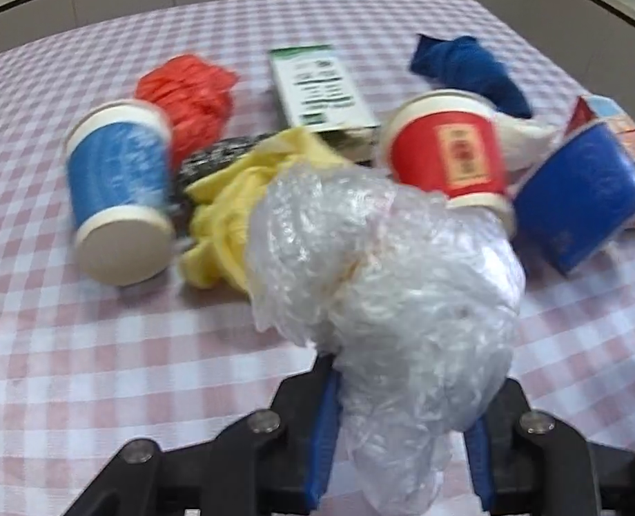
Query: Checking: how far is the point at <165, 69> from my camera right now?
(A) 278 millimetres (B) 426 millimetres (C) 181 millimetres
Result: (A) 278 millimetres
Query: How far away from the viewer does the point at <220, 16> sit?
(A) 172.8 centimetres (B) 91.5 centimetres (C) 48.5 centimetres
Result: (C) 48.5 centimetres
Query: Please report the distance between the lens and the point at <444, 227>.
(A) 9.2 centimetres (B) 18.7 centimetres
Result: (A) 9.2 centimetres
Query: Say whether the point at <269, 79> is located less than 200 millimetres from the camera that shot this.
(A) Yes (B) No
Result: (B) No
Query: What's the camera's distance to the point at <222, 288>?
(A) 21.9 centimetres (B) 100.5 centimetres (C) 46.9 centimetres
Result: (A) 21.9 centimetres
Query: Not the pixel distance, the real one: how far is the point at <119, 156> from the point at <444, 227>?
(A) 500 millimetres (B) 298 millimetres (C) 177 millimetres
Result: (C) 177 millimetres
